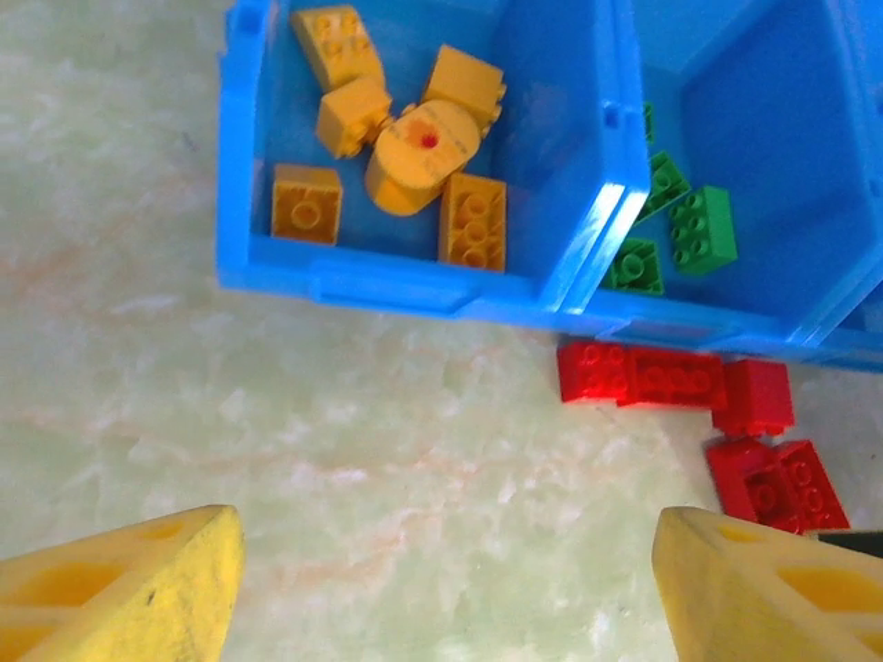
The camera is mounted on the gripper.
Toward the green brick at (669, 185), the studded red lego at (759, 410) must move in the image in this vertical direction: up.
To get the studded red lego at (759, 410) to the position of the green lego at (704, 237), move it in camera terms 2.0 cm to the left, 10.4 cm up and 2.5 cm forward.
